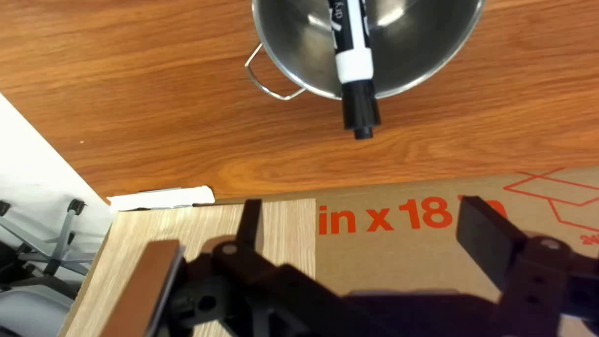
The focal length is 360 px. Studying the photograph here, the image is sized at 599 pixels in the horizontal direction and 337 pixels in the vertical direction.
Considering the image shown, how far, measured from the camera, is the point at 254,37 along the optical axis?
0.234 m

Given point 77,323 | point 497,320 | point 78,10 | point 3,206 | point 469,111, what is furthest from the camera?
point 3,206

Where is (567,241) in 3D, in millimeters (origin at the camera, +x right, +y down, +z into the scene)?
(200, 54, 270)

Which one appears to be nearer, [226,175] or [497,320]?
[497,320]

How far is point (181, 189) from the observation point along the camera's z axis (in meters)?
0.353

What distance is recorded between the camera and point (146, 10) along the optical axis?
226mm

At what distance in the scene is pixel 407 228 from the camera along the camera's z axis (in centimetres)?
30.8

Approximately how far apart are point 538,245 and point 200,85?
0.228m

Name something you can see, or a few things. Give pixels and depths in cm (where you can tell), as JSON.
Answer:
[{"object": "silver pot", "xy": [422, 50], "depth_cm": 19.1}, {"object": "marker", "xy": [356, 65]}]

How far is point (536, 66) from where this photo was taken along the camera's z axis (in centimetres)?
23.6

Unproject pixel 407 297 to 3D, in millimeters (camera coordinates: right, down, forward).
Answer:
(27, 32, 91)

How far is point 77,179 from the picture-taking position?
1502mm

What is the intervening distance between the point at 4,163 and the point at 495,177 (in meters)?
1.775

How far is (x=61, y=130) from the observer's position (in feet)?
1.005

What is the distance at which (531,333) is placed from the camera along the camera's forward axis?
0.234 ft

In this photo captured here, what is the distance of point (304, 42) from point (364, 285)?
0.190 metres

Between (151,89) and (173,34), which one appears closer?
(173,34)

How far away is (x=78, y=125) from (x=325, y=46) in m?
0.221
